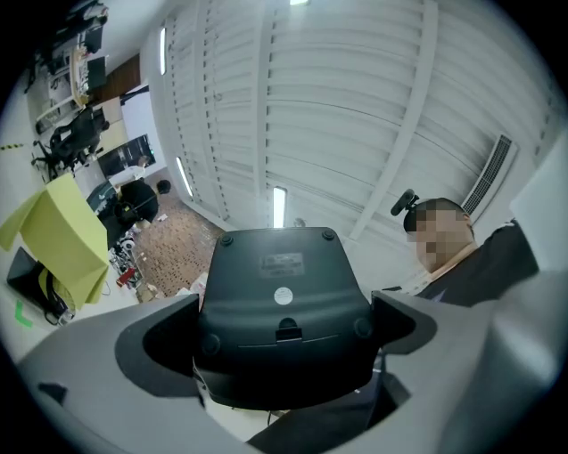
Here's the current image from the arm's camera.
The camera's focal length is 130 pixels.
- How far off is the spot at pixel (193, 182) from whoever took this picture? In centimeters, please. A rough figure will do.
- I'd say 373 centimeters.
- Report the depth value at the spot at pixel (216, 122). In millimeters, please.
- Around 1965 millimeters.
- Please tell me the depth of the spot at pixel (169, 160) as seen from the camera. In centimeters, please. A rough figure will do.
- The spot at pixel (169, 160) sits about 311 centimeters away.
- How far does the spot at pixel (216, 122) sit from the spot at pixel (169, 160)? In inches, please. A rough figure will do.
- 97 inches or so.
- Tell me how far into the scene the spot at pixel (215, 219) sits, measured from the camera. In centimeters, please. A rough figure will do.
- It's about 369 centimeters away.
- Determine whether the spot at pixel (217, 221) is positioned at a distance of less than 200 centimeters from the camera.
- no
